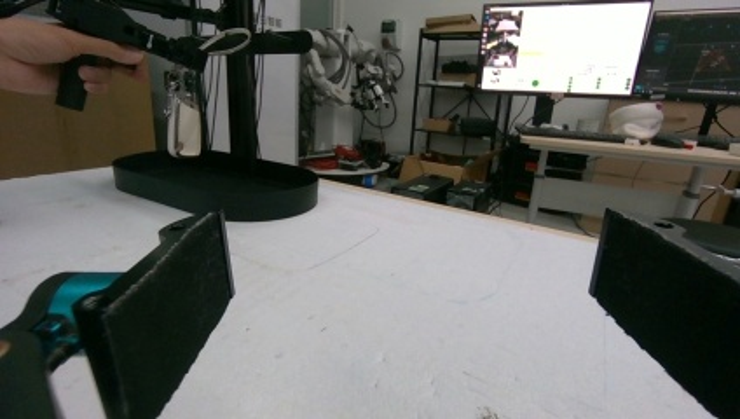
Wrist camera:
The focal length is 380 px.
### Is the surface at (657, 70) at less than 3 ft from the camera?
No.

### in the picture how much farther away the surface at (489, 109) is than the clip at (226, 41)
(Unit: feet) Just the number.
8.8

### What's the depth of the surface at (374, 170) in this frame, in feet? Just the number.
10.4

